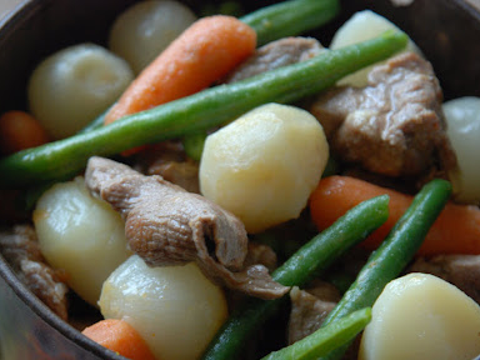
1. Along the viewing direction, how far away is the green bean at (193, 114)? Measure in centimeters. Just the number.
27.8
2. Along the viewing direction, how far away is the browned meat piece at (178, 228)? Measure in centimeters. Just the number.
24.8
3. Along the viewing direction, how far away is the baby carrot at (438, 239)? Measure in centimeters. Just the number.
28.1
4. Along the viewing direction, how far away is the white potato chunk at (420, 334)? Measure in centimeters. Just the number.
25.0
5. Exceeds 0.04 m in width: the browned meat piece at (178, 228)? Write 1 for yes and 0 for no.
0
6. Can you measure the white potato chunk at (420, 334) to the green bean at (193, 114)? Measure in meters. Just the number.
0.073
